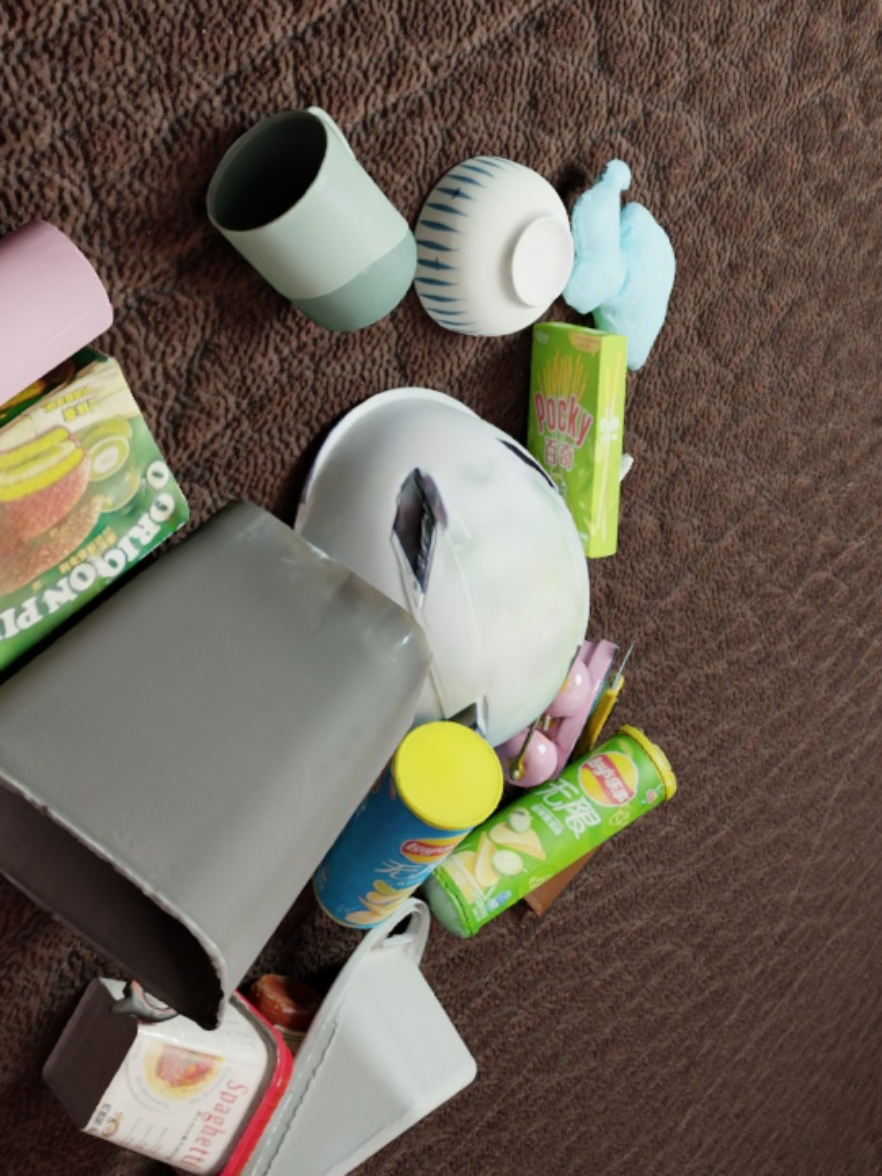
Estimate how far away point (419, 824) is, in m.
0.975
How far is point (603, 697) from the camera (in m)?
1.210
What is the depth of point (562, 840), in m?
1.176
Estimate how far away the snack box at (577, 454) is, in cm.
106.8
